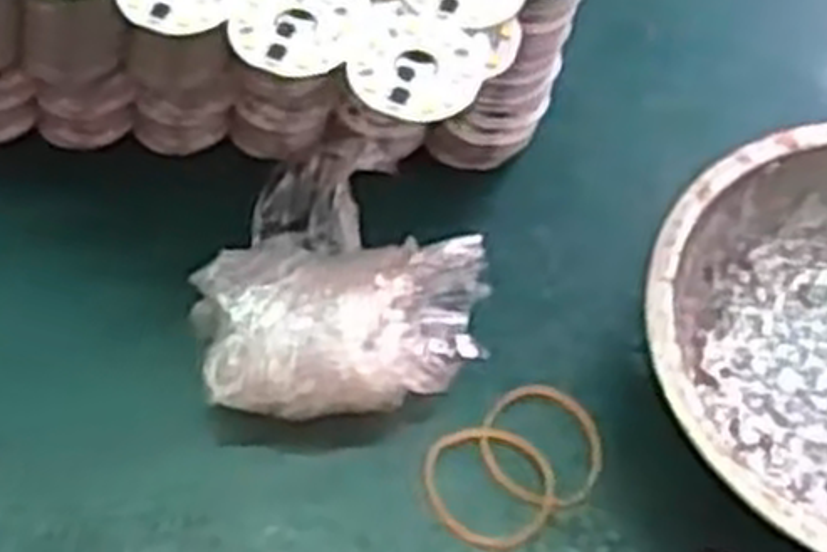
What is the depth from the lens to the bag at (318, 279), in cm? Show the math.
Edges: (190, 283), (487, 283)
Physical size parallel to the image plane: about 8.2 cm
Size in the image = 487 - 190 = 297 px
Focal length: about 1300 px
Depth = focal length * physical size / size in the image = 1300 * 8.2 / 297 = 35.9 cm
